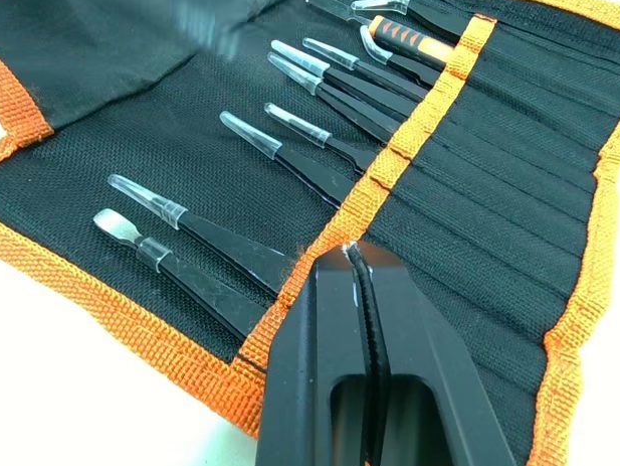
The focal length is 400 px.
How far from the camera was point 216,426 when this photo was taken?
0.297 ft

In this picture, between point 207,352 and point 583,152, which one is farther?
point 583,152

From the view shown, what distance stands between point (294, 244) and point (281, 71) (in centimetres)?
7.4

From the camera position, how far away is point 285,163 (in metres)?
0.127

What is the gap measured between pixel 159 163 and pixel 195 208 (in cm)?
2.1

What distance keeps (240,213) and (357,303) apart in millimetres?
58

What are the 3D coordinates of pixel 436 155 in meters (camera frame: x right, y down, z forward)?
(0.042, -0.026, 0.132)

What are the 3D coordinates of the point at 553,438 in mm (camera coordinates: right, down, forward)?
(55, 46, 88)

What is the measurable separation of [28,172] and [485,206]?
13.7 centimetres

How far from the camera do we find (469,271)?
0.108m

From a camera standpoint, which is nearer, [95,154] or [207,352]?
[207,352]

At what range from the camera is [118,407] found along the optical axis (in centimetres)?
9.2

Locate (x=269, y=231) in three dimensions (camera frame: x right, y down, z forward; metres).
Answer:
(-0.012, 0.000, 0.115)

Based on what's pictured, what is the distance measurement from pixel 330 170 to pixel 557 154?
0.085 m

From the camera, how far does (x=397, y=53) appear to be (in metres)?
0.163

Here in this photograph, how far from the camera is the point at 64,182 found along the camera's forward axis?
0.115 m

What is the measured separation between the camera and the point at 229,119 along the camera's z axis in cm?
13.7

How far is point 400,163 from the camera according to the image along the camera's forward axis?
129 millimetres

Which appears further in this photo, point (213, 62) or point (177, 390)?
point (213, 62)

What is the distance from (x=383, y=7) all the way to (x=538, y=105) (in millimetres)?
78

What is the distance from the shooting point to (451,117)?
14.7 centimetres
